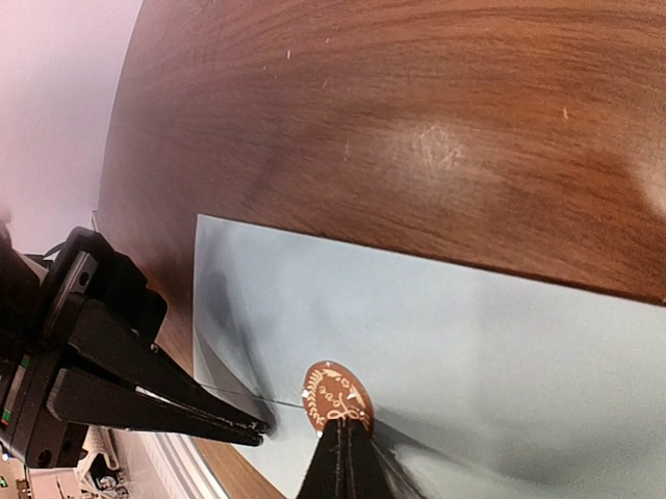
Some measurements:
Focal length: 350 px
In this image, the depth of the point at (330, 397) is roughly 4.0 in.
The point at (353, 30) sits 3.8 in from the camera.
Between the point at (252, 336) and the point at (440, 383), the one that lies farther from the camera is the point at (252, 336).
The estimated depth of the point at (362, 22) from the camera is 3.7 in.
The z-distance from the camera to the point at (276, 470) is 5.0 in.
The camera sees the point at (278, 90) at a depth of 4.9 in.
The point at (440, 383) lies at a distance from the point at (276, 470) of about 3.7 in.
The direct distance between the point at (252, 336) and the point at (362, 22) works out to 4.7 in.
